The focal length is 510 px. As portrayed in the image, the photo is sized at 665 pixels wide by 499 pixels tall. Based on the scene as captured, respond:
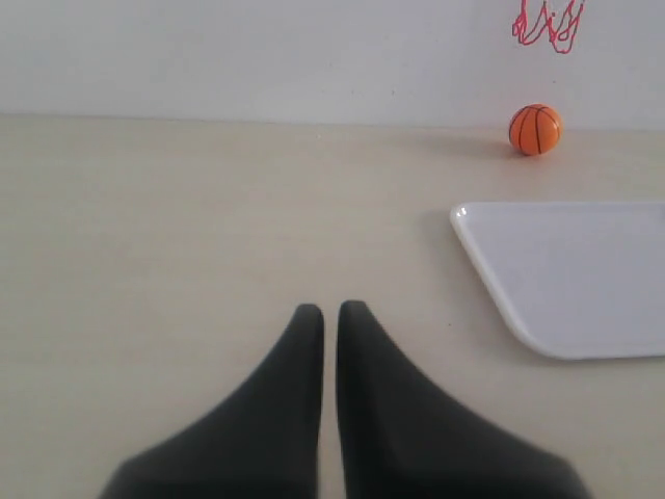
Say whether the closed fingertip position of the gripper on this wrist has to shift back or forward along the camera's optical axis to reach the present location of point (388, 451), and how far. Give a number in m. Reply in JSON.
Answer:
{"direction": "back", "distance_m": 0.061}

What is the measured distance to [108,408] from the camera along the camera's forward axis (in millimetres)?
303

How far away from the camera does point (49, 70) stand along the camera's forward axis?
614 mm

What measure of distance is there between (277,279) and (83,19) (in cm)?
40.3

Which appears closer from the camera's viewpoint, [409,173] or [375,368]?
[375,368]

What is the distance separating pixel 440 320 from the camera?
0.379 m

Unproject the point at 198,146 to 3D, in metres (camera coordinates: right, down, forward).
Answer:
(-0.155, -0.094, 0.602)

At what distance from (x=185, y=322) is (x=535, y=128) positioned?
1.500 feet

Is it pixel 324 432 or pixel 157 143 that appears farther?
pixel 157 143

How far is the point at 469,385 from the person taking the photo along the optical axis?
13.03 inches

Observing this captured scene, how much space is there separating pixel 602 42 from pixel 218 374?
60.0 centimetres

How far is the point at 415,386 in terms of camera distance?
3.15 inches

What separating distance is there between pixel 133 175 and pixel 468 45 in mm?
418

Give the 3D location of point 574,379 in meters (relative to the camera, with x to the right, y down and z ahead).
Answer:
(0.160, 0.101, 0.339)

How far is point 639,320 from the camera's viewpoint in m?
0.389

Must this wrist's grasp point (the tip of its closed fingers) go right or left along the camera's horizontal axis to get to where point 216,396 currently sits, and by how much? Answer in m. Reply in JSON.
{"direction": "left", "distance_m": 0.071}

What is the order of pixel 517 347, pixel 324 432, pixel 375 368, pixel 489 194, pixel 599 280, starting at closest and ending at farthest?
pixel 375 368, pixel 324 432, pixel 517 347, pixel 599 280, pixel 489 194

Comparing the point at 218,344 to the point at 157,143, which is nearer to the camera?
the point at 218,344

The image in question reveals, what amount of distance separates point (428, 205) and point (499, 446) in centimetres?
46.4

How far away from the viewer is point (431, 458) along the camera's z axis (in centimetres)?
5.7

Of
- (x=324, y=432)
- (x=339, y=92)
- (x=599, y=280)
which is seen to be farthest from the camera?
(x=339, y=92)

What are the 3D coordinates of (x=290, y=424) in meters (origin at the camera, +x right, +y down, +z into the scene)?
(-0.005, 0.026, 0.067)

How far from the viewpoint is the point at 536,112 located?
0.604m

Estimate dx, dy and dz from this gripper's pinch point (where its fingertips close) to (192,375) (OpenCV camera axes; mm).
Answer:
(-89, 63, 206)

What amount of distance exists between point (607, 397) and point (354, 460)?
306 millimetres

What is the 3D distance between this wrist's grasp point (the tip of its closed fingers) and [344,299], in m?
0.273

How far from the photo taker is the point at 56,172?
1.749 feet
